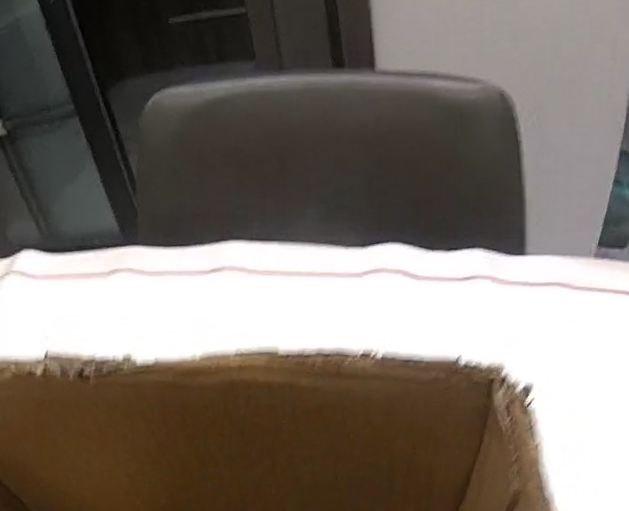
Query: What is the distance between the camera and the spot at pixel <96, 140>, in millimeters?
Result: 1438 millimeters
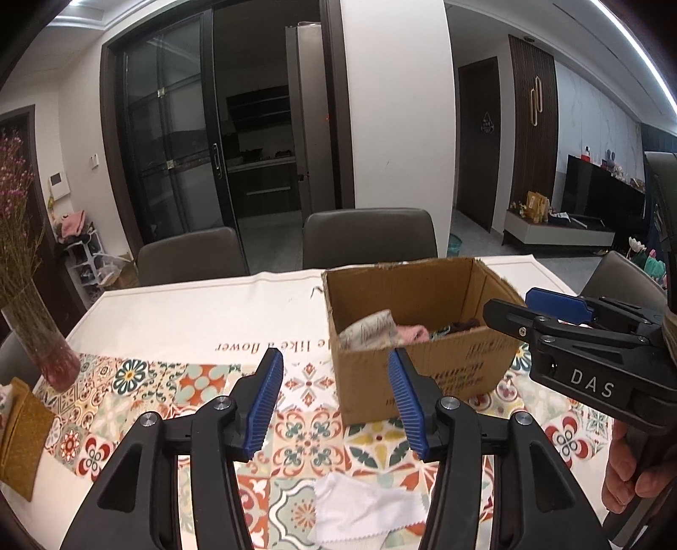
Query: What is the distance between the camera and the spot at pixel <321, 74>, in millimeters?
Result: 1085 millimeters
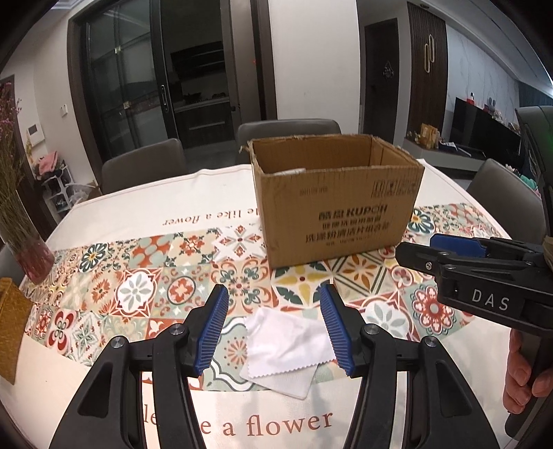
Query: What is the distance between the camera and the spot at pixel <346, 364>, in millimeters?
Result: 68 millimeters
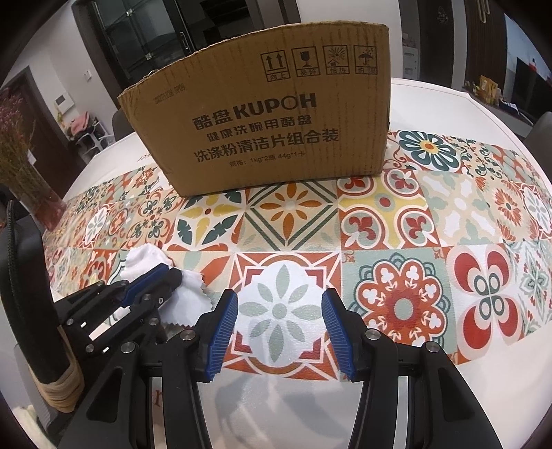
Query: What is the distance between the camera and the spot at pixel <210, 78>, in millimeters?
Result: 118 millimeters
